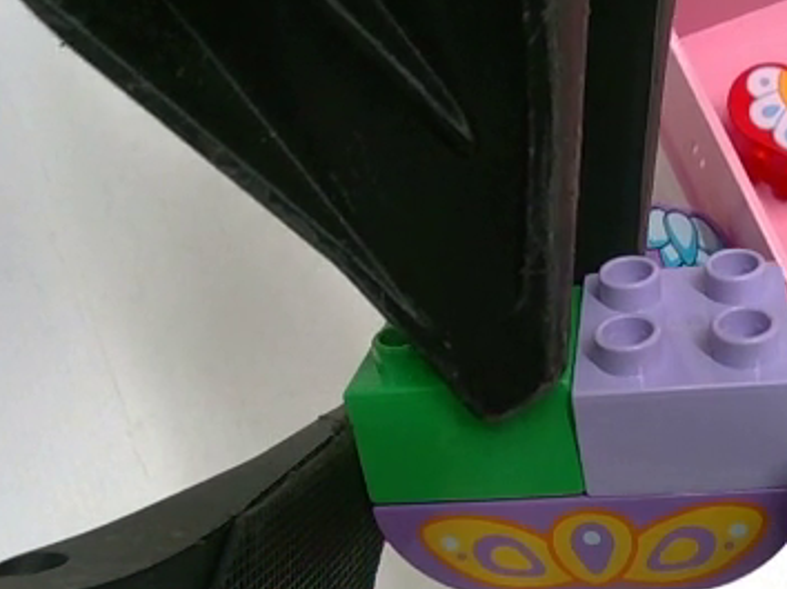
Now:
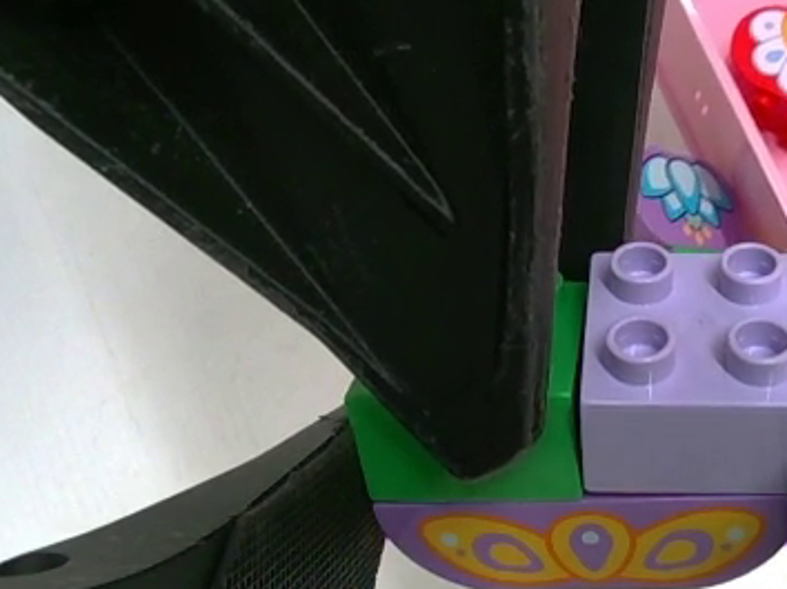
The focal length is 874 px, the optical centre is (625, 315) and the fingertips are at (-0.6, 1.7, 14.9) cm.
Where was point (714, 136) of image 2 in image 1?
[711, 189]
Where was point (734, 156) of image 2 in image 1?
[730, 209]
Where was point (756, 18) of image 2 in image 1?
[752, 75]
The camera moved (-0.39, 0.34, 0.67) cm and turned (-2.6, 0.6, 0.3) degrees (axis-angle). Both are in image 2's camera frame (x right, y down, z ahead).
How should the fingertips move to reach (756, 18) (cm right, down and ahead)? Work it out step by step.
Match in image 1: (752, 75)
Lens distortion: small
Without the rotation = (752, 75) rotated by (2.6, -0.6, -0.3) degrees = (743, 32)
Parallax in y = 32 − 18 = 14 px
Pixels from centre = 32 − 315 = -283 px
Depth = (focal length × move down − pixels from centre × move ahead) ÷ parallax = (874 × 0.34 − (-283) × 0.67) ÷ 14 = (297.16 − (-189.61)) ÷ 14 = 486.77 ÷ 14 = 34.8 cm
Right of the camera = (x − centre x) × depth ÷ focal length = (756 − 625) × 34.8 ÷ 874 = 5.2 cm
Down from the camera = (y − centre y) × depth ÷ focal length = (18 − 315) × 34.8 ÷ 874 = -11.8 cm
Offset = (right, down, depth) − fingertips = (5.2, -11.8, 34.8) − (-0.6, 1.7, 14.9) = (5.8, -13.5, 19.9) cm
Between the fingers? no
